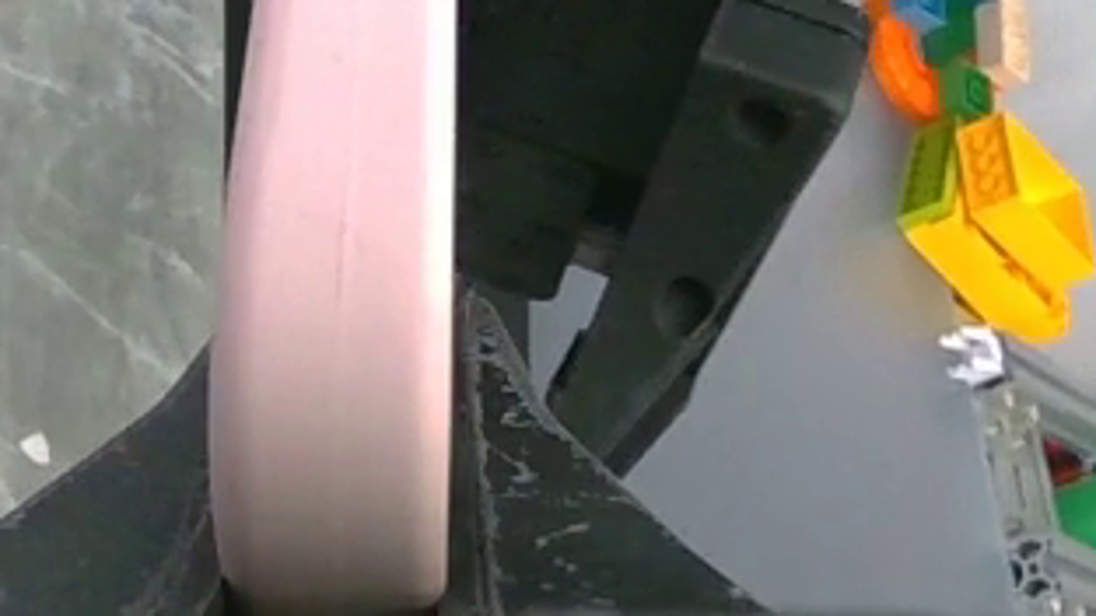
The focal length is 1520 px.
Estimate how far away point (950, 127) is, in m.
0.913
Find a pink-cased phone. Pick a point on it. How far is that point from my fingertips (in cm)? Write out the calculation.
Where the fingertips would meet: pixel (382, 320), depth ≈ 14.9 cm
Pink-cased phone: pixel (341, 288), depth ≈ 7.8 cm
Ahead = object depth − fingertip depth = 7.8 − 14.9 = -7.1 cm
Right of the fingertips ≈ 0.1 cm
Down from the fingertips ≈ -1.0 cm
Distance = √(ahead² + right² + down²) = √((-7.1)² + 0.1² + (-1.0)²) = 7.2 cm
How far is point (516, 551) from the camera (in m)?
0.084
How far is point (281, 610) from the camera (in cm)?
7.8
